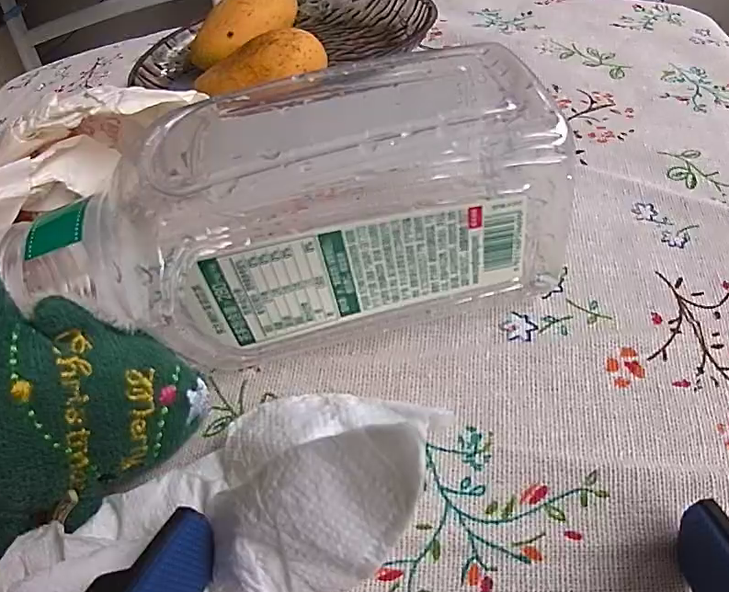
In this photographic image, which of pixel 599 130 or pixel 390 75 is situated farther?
pixel 599 130

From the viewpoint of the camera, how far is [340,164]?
0.118 metres

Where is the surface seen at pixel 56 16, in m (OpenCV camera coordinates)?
(-0.875, -0.786, 1.259)

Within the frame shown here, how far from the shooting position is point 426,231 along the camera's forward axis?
0.401ft

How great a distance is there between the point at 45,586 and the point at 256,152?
0.102 m

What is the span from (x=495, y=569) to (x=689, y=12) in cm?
32.8

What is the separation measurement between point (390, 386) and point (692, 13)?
0.983 ft

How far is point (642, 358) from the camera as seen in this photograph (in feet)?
0.424

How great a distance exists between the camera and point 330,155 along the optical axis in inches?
4.70

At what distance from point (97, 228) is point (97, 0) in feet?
4.998

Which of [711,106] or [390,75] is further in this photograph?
[711,106]

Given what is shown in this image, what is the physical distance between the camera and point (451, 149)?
11.7 centimetres

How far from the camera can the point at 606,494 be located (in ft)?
0.356

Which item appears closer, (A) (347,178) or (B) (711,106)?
(A) (347,178)

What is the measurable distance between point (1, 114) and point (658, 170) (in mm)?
384

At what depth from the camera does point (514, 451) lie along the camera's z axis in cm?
12.0

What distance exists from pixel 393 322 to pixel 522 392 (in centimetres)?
3.8

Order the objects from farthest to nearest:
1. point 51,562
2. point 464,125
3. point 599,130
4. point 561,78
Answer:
point 561,78 → point 599,130 → point 464,125 → point 51,562

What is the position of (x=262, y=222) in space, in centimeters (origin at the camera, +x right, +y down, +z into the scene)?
(-2.1, -1.6, 11.6)

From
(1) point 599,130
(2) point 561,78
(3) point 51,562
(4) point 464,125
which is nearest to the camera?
(3) point 51,562

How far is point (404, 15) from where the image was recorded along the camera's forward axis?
269mm

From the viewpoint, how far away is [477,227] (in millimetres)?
124

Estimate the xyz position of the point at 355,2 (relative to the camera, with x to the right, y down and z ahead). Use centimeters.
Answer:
(-1.0, -17.0, 29.5)
